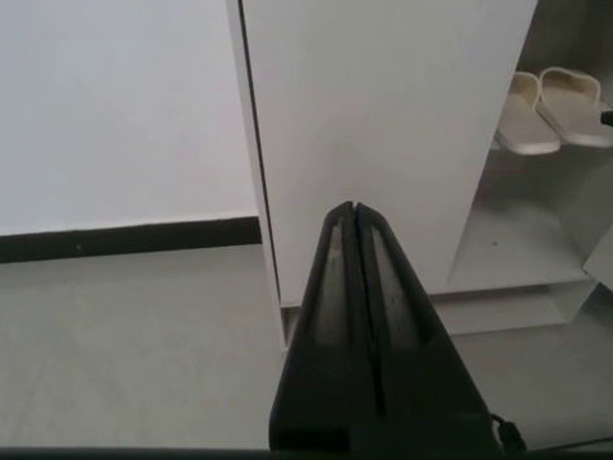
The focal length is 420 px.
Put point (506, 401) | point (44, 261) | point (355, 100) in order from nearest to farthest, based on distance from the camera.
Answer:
point (355, 100) < point (506, 401) < point (44, 261)

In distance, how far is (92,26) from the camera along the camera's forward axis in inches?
22.65

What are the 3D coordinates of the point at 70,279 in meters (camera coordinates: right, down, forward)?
(-0.448, 0.093, 0.803)

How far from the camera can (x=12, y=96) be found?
0.630 meters

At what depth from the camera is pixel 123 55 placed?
1.973 ft

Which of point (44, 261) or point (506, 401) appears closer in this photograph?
point (506, 401)

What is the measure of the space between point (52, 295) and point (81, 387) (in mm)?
201

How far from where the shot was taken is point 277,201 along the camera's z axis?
452mm

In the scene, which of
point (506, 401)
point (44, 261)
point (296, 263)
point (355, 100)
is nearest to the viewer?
point (355, 100)

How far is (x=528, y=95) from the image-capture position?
54.8 cm

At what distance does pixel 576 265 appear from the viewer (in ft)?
2.086

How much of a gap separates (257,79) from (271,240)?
7.67 inches

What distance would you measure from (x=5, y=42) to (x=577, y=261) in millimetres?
897

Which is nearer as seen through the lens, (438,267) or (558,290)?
(438,267)

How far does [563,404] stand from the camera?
0.643m

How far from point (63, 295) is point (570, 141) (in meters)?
0.852

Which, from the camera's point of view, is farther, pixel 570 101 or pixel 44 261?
pixel 44 261

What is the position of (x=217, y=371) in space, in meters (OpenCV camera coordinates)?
(-0.145, 0.231, 0.684)

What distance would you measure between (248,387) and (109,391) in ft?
0.732

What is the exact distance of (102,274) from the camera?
808 mm

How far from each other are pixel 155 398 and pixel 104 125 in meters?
0.438

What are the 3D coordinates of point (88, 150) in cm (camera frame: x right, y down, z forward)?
(-35.6, -13.1, 69.3)

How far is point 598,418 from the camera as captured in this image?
626mm
